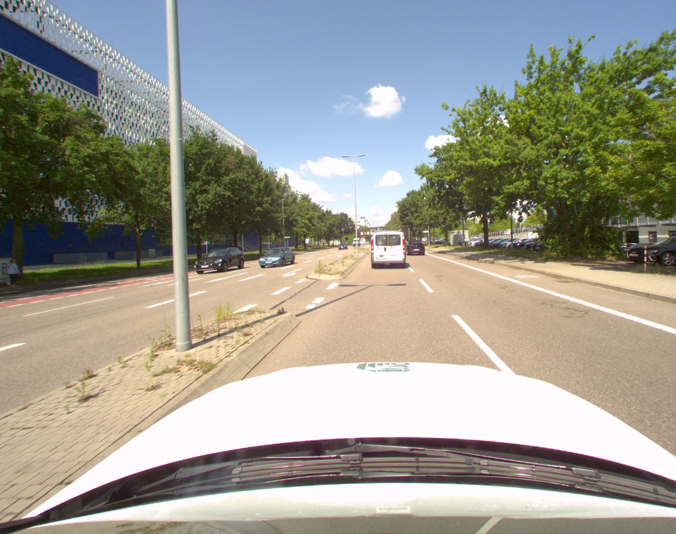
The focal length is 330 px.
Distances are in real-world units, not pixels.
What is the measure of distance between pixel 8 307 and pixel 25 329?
6443mm

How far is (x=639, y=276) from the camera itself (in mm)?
9535

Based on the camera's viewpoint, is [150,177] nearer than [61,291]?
No

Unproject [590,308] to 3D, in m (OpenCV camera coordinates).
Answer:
(5.48, 0.90, 6.52)

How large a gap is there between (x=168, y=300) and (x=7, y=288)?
15.9 metres

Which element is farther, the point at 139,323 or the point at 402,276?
the point at 402,276

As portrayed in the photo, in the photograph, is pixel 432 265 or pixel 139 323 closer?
pixel 139 323

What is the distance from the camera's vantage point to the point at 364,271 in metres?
16.1

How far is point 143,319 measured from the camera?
8.00 metres

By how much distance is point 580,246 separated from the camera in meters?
17.4

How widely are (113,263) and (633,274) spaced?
46889 millimetres

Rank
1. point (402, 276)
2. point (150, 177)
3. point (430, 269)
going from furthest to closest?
1. point (150, 177)
2. point (430, 269)
3. point (402, 276)

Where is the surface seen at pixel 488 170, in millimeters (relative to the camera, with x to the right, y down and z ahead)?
(9829, -6172, 19706)

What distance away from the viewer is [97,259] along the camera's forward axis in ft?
142

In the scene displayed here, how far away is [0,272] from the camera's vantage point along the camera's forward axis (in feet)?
69.7

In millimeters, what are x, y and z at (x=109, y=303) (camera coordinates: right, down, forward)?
(-7092, 1082, 11461)

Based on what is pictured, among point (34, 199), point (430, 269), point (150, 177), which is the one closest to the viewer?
point (430, 269)

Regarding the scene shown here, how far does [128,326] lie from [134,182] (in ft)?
65.8

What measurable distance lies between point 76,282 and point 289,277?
15.7 meters

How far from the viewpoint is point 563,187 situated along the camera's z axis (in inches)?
567

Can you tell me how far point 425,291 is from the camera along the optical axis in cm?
949

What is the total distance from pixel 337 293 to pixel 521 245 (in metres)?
26.8

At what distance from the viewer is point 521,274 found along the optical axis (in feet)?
42.6
